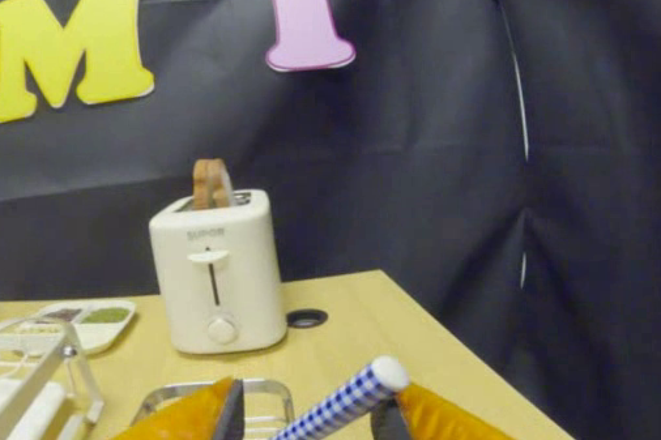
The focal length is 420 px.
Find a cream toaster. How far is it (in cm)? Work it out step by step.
Location: (212, 242)
Endpoints: (159, 282), (278, 265)
Span in the image = √((278 − 159)² + (282 − 265)²) = 120 px
True span ≈ 11.7 cm
Depth = focal length × true span ÷ span in the image = 420 × 11.7 ÷ 120 = 41.0 cm
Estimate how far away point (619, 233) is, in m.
0.55
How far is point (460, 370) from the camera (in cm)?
33.0
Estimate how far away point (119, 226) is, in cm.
67.6
